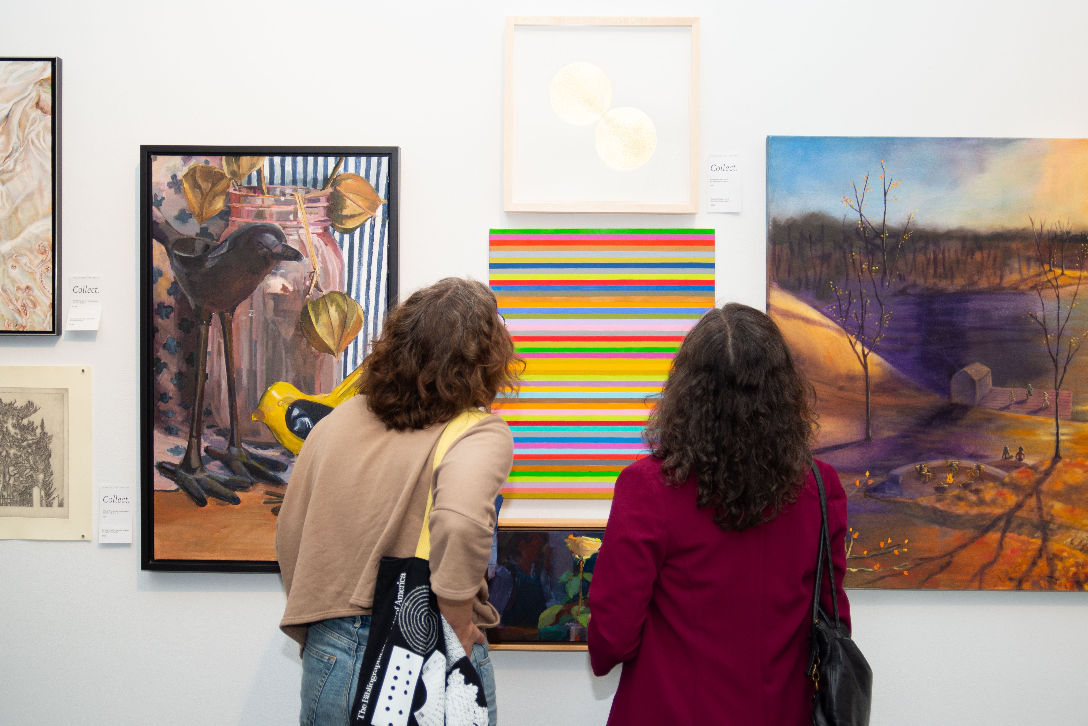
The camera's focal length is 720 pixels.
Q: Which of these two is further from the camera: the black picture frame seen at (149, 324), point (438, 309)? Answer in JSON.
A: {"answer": "black picture frame seen at (149, 324)"}
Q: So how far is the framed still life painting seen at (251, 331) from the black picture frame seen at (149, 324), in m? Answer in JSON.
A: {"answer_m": 0.25}
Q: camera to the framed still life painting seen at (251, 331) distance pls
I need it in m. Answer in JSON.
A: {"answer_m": 1.74}
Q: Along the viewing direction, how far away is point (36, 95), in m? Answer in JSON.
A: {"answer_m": 1.76}
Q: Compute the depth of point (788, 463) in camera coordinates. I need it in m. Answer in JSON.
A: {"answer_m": 1.20}
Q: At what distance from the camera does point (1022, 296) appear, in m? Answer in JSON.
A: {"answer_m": 1.75}
